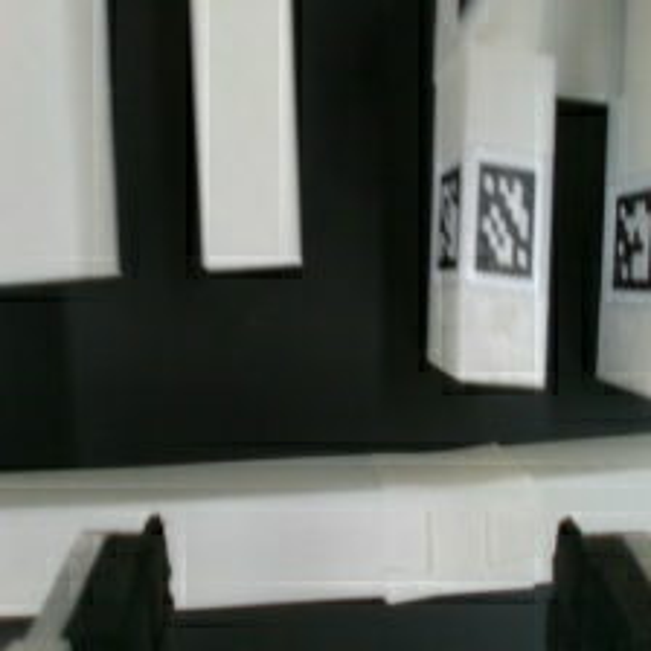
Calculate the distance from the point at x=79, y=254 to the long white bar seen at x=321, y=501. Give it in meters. About 0.090m.
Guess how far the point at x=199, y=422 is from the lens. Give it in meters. Around 0.178m.
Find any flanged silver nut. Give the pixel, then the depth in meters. I can't see the flanged silver nut here.
